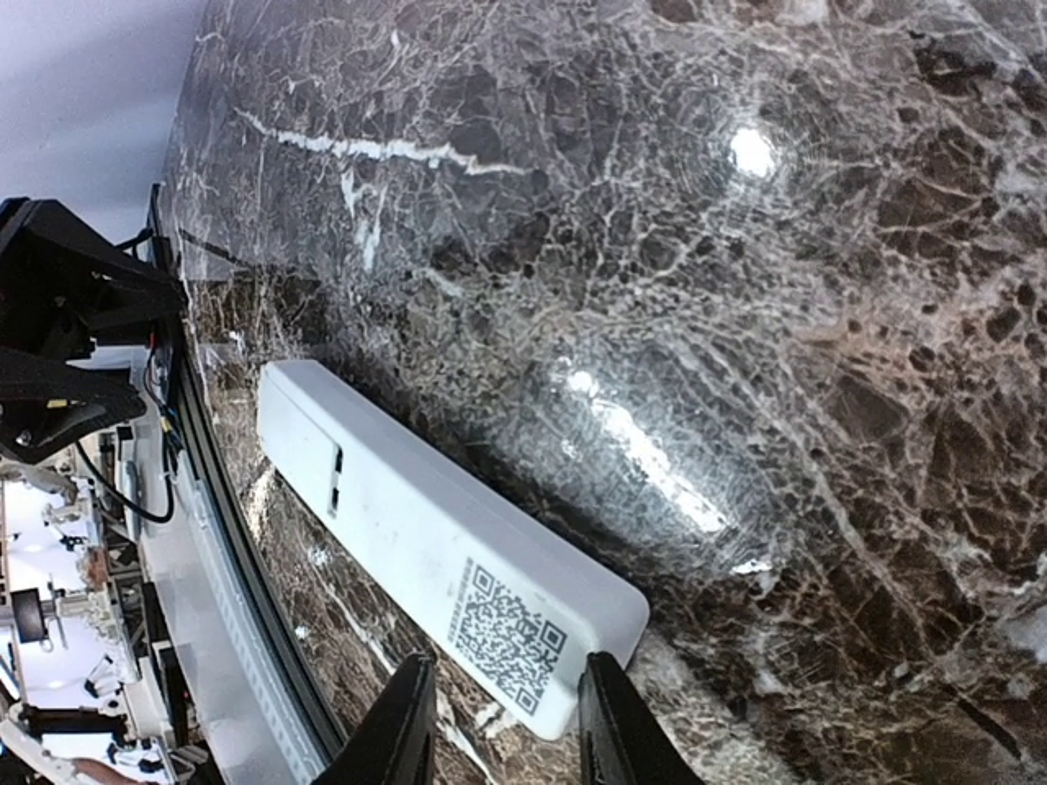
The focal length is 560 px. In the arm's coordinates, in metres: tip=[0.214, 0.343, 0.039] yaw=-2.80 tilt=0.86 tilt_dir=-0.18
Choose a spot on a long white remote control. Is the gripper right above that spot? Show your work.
Long white remote control: pixel (507, 597)
Spot straight below the gripper: (542, 660)
Error right in the picture ≈ -0.009 m
Error up in the picture ≈ 0.012 m
Picture right, in the arm's axes = (cos(yaw), sin(yaw)) = (cos(-2.80), sin(-2.80)) = (-0.942, -0.335)
Picture up, in the arm's axes = (-sin(yaw), cos(yaw)) = (0.335, -0.942)
Move = error right × picture right + error up × picture up = -0.009 × (-0.942, -0.335) + 0.012 × (0.335, -0.942) = (0.012, -0.008) m
Goal = tip + move = (0.214, 0.343) + (0.012, -0.008) = (0.226, 0.335) m
Distance to move = √(0.012² + (-0.008)²) = 0.014 m
Lined up (within 0.02 m)? 0.014 < 0.02, so yes
